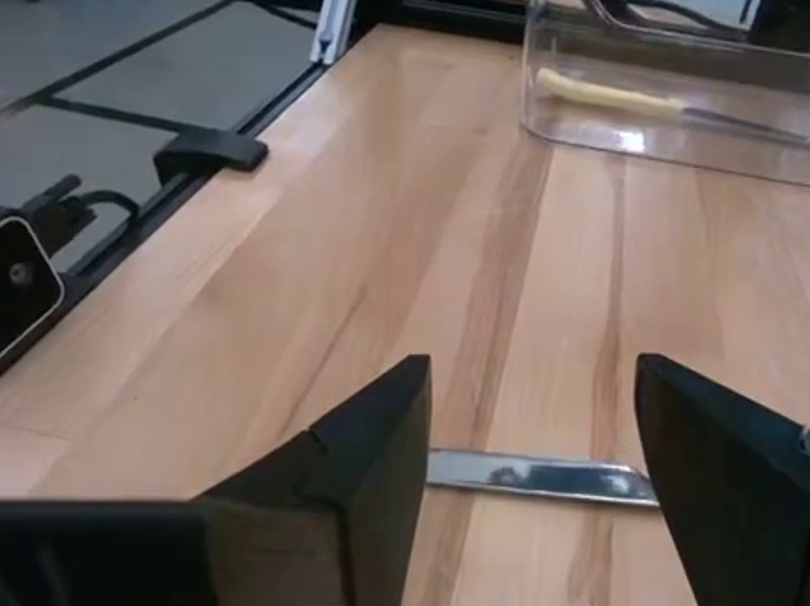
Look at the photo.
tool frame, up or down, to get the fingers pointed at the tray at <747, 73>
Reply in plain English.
In the gripper frame, pointing straight at the tray at <747, 73> requires the gripper to move up.
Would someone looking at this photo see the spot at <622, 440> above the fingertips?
No.
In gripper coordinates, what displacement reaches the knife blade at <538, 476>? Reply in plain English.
Move the gripper 1.2 cm to the right, 8.4 cm down and 7.6 cm forward.
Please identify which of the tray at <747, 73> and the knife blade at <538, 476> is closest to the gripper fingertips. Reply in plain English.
Should be the knife blade.
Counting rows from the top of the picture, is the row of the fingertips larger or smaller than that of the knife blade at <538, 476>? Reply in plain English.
The row number is smaller for the fingertips.
